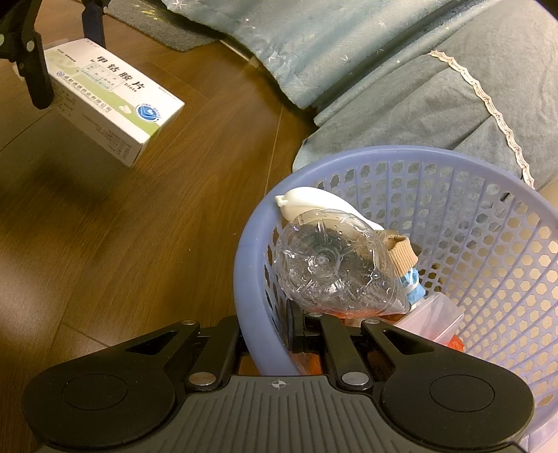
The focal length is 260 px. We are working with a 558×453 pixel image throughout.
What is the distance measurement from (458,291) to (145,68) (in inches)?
19.82

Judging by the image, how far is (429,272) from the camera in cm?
23.0

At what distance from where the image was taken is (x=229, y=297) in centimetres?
22.7

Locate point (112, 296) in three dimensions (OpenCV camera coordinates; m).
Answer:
(-0.116, 0.038, 0.156)

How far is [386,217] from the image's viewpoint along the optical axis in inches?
8.45

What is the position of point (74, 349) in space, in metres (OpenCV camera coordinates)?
(-0.128, 0.068, 0.119)

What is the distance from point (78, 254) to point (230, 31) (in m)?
0.731

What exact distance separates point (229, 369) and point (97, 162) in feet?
0.734

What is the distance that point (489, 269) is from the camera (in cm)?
18.4

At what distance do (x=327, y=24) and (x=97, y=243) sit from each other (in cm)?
71.4

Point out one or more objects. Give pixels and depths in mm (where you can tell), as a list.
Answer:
- box [115,101]: 127 mm
- lilac mesh basket [244,251]
- white tube [307,202]: 146 mm
- crushed clear bottle [331,265]

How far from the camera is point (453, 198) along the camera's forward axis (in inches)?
7.51

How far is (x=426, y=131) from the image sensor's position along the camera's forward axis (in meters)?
0.350

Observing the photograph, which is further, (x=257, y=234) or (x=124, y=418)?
(x=257, y=234)

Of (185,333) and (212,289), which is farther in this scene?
(212,289)

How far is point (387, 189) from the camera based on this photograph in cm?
20.6

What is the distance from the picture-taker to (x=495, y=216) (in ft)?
0.554

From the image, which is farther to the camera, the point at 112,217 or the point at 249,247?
the point at 112,217
